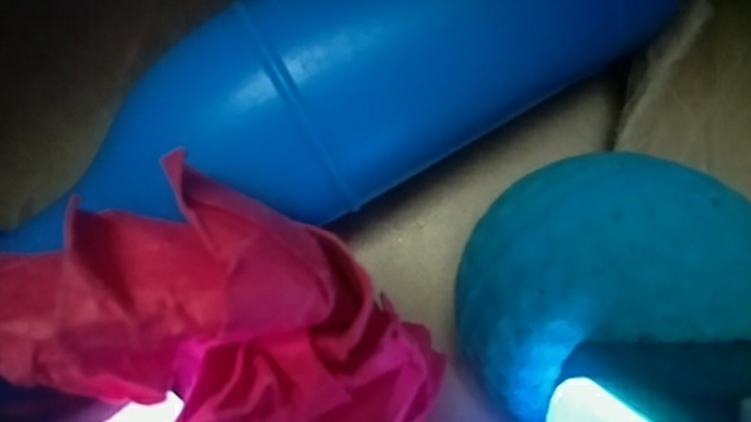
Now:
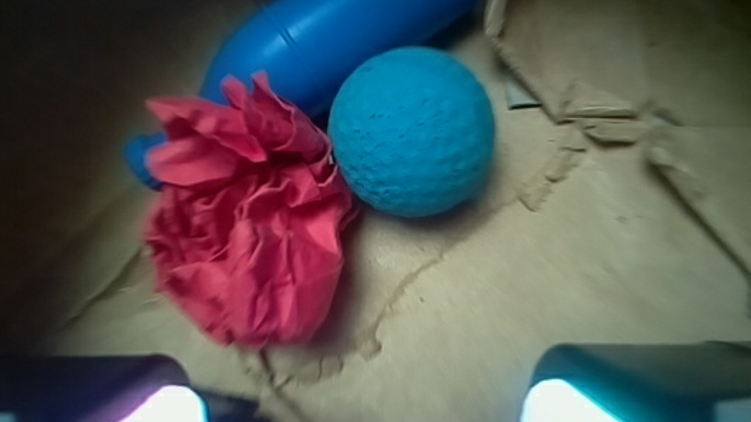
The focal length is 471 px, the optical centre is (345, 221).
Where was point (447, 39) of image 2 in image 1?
[559, 109]
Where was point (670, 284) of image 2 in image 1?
out of view
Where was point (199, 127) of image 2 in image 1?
moved
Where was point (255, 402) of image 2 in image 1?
out of view
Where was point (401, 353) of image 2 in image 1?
out of view
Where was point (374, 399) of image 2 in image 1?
out of view
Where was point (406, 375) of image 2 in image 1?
out of view
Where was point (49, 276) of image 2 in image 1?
out of view
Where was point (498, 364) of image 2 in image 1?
out of view
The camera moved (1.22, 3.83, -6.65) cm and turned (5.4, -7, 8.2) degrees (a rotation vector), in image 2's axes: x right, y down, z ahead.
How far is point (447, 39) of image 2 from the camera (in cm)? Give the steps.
Match in image 1: (559, 109)
Lens distortion: small
Corrected for the turn = (559, 109) rotated by (-5.4, 7, -8.2) degrees = (611, 115)
Disparity in x = 611 − 447 = 164 px
Pixels from centre = 611 − 345 = 266 px
Depth = (focal length × move right − pixels from centre × move ahead) / disparity = (471 × 1.22 − 266 × (-6.65)) / 164 = (574.62 − (-1768.9)) / 164 = 2343.52 / 164 = 14.3 cm
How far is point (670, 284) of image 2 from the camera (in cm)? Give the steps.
Match in image 1: out of view, so can't triangulate
Depth by eye ≈ 10.6 cm
